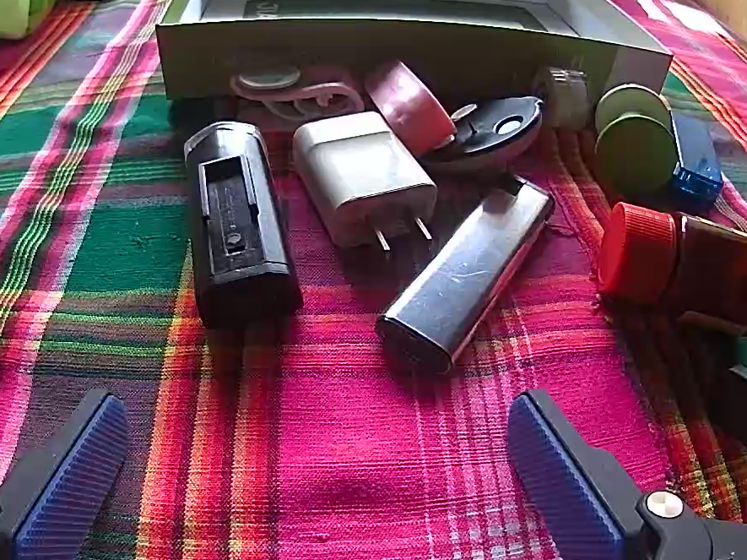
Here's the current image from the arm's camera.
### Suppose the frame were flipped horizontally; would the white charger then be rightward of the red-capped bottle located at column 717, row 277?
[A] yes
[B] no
[A]

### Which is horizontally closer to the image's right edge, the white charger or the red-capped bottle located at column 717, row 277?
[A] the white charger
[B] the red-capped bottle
[B]

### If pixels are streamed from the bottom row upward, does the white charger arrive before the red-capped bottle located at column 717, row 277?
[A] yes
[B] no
[B]

